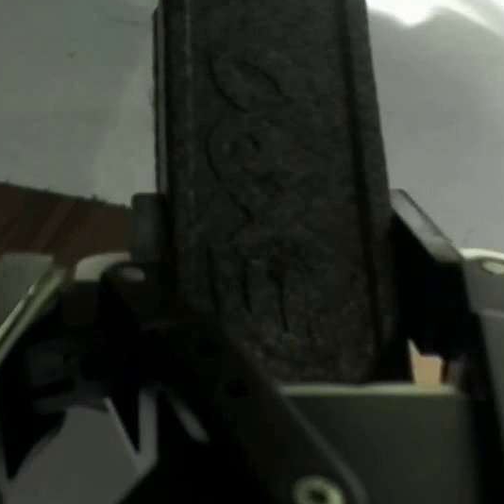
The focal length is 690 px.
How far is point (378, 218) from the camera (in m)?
0.15
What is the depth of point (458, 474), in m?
0.08
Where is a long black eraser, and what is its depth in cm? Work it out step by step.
Pixel: (271, 108)
Endpoints: (157, 180), (384, 158)
Span in pixels = √((384 − 157)² + (180 − 158)²) = 228 px
Actual span ≈ 5.1 cm
Distance = focal length × actual span ÷ span in pixels = 690 × 5.1 ÷ 228 = 15.4 cm
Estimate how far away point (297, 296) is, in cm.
14.4
